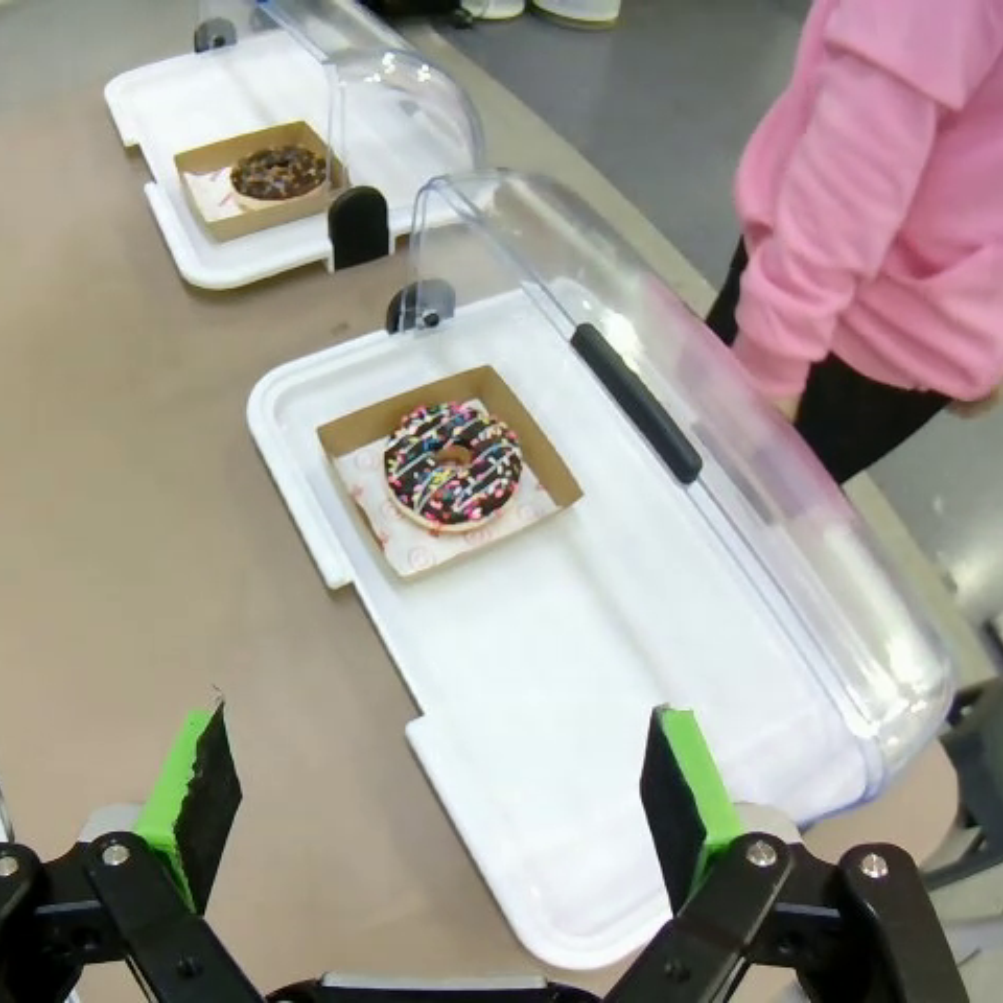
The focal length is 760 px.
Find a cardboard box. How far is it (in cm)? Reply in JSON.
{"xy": [354, 437], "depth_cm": 52.9}
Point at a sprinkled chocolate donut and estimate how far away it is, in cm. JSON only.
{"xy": [285, 172], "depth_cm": 66.4}
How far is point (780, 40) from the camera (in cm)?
298.7
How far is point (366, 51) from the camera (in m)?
0.511
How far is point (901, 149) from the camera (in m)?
0.372
